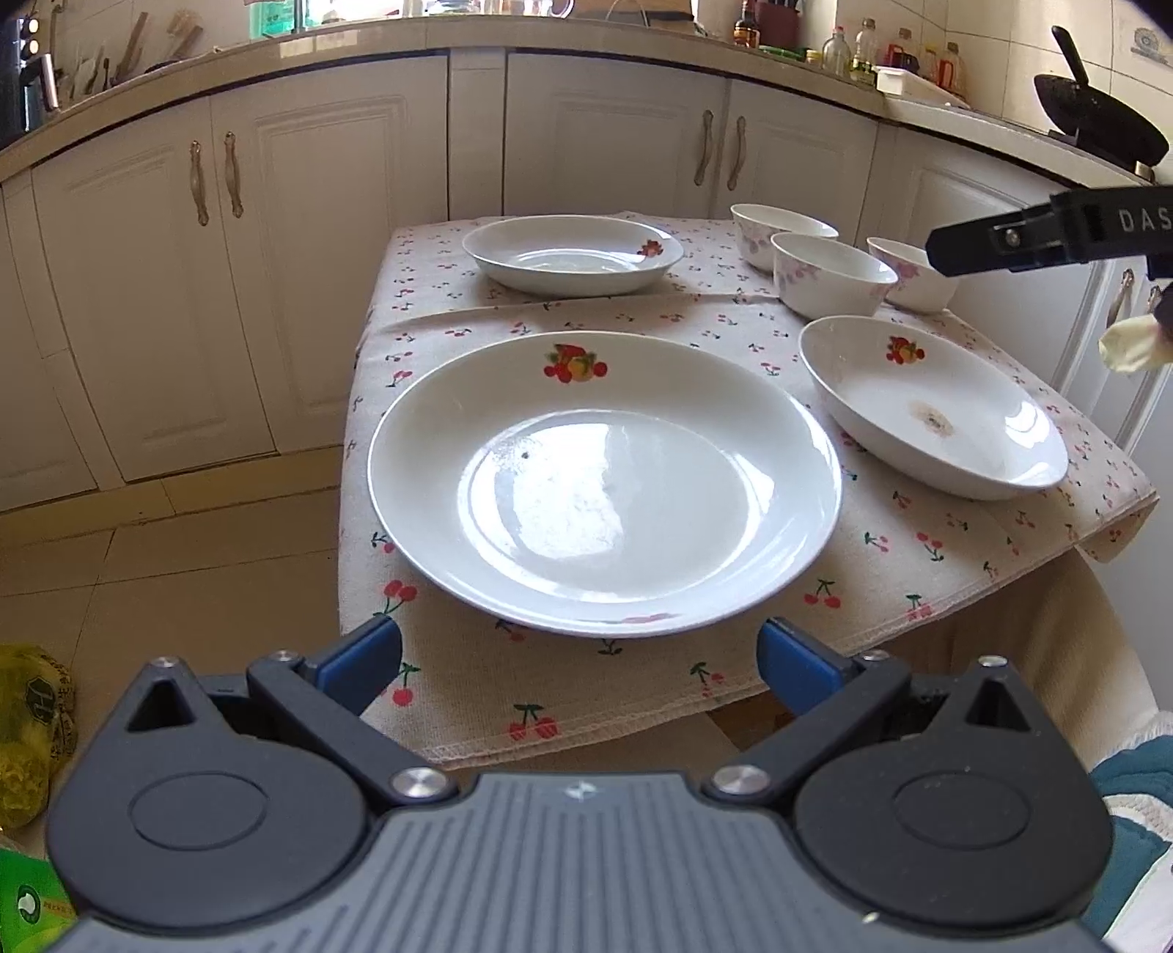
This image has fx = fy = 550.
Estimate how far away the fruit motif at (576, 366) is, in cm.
28.0
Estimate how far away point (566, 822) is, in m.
0.050
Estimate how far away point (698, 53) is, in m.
0.633
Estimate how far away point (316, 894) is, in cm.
3.7
